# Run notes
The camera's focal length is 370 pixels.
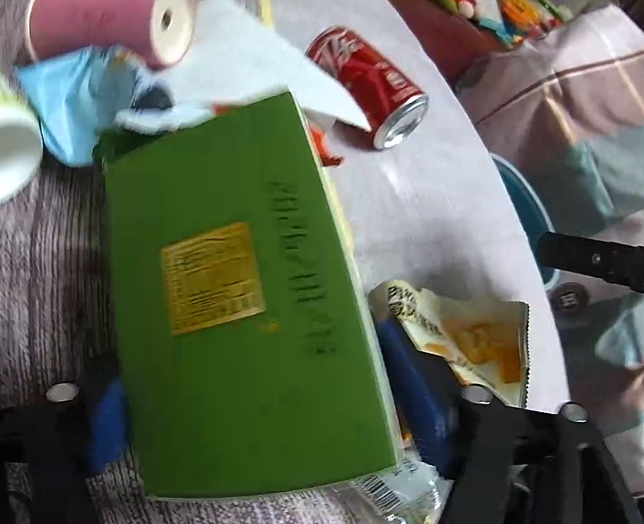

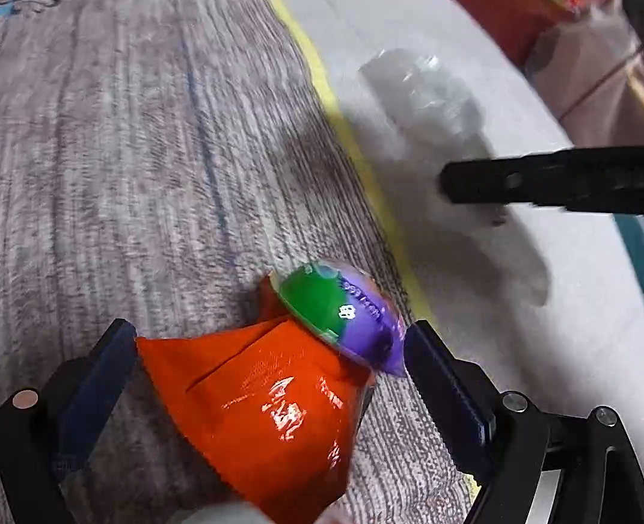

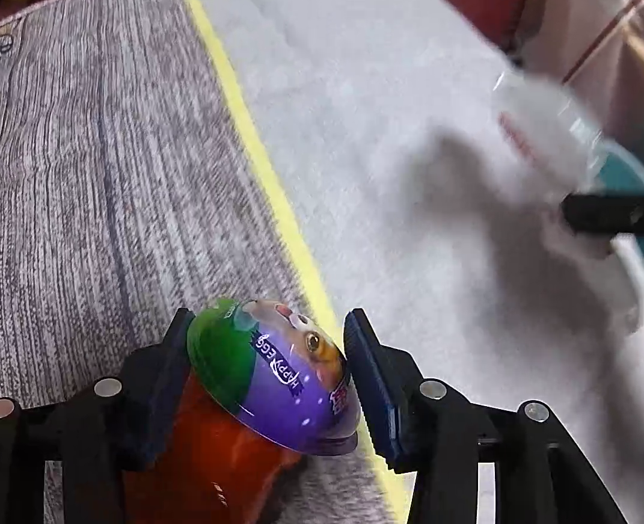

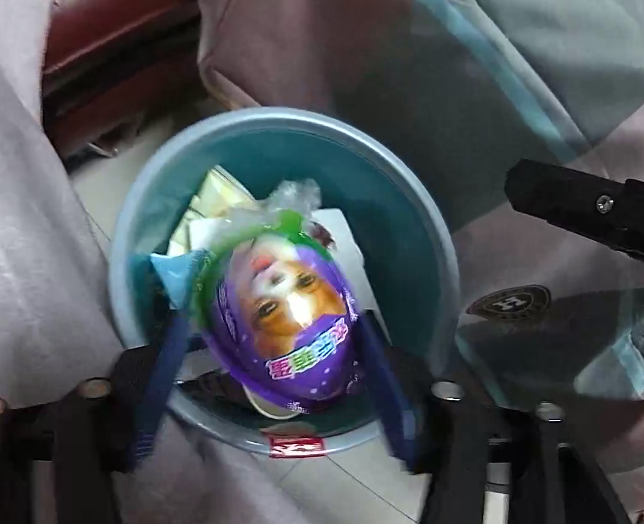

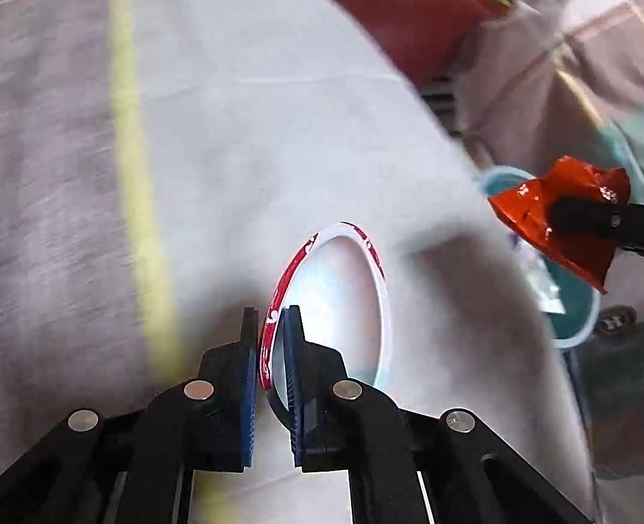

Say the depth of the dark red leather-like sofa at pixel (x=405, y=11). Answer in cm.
around 58 cm
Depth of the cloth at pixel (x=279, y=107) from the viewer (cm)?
around 26 cm
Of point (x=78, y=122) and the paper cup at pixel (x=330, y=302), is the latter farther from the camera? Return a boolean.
false
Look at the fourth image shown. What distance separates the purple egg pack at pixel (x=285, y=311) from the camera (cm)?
around 11 cm
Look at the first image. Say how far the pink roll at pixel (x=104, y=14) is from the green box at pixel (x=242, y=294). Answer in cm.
around 16 cm
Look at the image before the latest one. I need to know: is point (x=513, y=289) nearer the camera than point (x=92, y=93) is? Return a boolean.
true
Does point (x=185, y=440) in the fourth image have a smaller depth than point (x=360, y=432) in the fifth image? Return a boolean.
false
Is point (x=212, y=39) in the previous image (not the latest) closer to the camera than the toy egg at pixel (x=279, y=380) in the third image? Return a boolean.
false
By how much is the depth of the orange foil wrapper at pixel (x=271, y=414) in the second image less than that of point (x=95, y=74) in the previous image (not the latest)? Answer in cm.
28 cm
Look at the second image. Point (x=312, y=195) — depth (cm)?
around 20 cm
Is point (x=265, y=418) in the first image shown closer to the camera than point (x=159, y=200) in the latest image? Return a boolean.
true
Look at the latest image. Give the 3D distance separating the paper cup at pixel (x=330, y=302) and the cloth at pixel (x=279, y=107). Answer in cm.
around 18 cm
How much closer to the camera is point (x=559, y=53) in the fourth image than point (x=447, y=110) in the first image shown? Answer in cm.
21 cm
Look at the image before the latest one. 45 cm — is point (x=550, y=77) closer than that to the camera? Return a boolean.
true
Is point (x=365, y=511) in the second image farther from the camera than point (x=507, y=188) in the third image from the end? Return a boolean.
false
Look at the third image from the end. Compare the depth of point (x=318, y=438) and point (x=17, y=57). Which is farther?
point (x=17, y=57)
